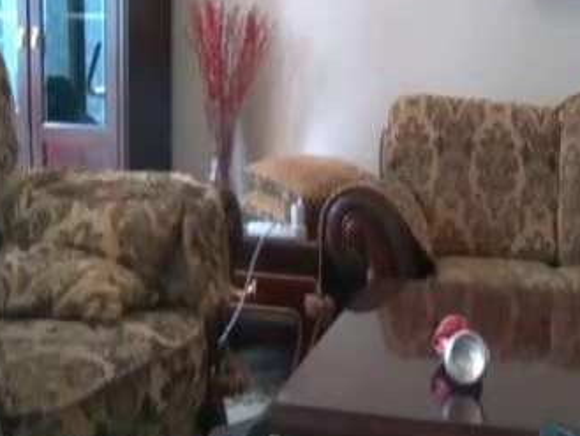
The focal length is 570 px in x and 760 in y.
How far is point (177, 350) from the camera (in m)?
1.149
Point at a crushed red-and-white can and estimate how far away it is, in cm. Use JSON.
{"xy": [462, 350], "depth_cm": 74.1}
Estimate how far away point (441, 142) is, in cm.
243.7
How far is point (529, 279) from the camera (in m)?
1.891
